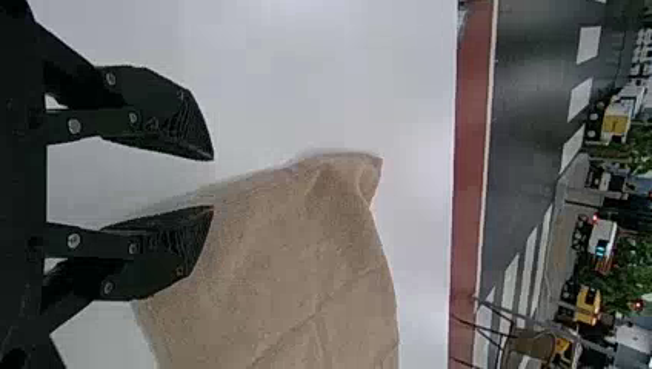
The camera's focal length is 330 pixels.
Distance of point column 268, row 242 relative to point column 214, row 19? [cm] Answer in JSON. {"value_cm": 20.2}
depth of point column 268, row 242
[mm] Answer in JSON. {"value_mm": 329}
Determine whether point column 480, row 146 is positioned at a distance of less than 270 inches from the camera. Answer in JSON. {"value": true}
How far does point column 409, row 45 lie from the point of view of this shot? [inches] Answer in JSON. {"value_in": 17.9}
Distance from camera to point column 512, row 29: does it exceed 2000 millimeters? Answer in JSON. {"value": true}
